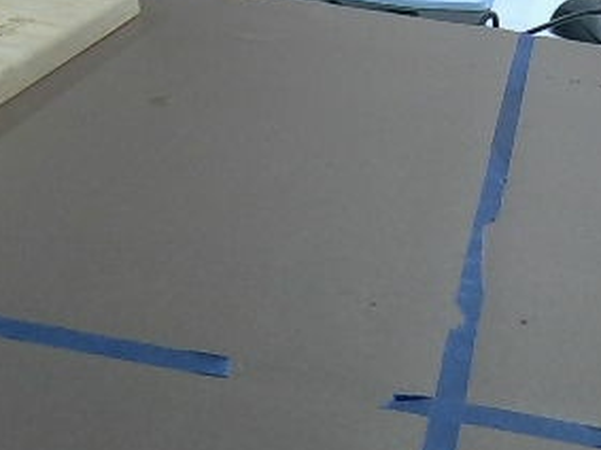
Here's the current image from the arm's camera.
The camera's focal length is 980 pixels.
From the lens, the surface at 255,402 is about 301 millimetres away.
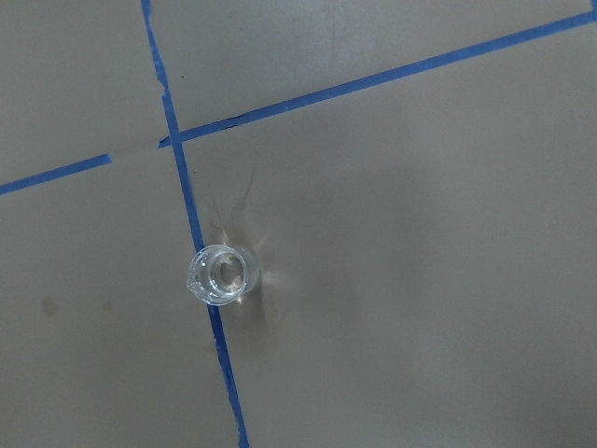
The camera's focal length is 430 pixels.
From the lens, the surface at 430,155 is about 391 millimetres away.
